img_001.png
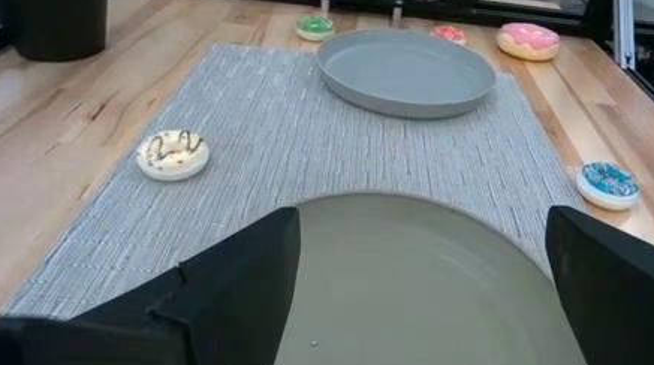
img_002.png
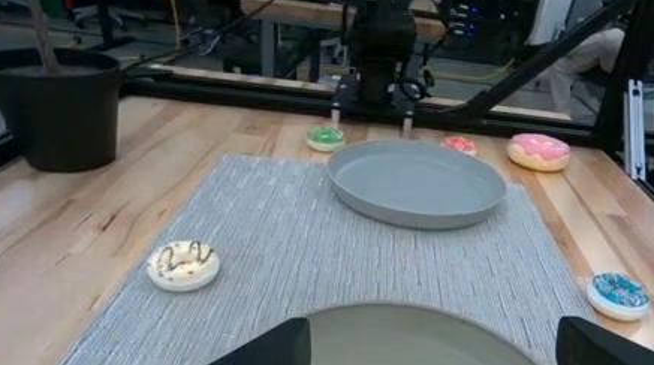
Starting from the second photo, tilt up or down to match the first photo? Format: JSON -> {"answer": "down"}
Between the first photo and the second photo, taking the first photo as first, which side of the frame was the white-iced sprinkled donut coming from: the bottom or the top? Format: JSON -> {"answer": "the top"}
